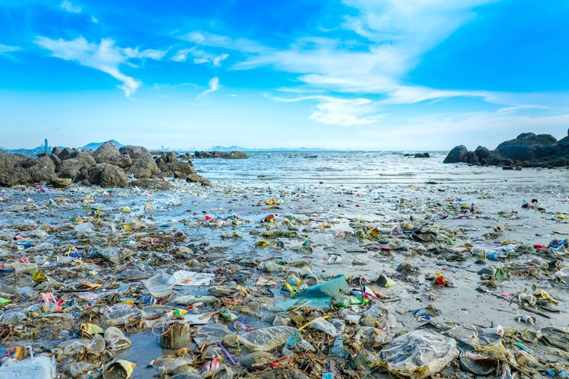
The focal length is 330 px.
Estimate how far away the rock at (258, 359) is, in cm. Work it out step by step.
Opposite edges: (239, 361), (276, 358)
True span ≈ 24.3 cm
Span in pixels = sqrt((276 - 239)^2 + (361 - 358)^2) = 37 px
Depth = focal length * true span / span in pixels = 330 * 24.3 / 37 = 216.7 cm
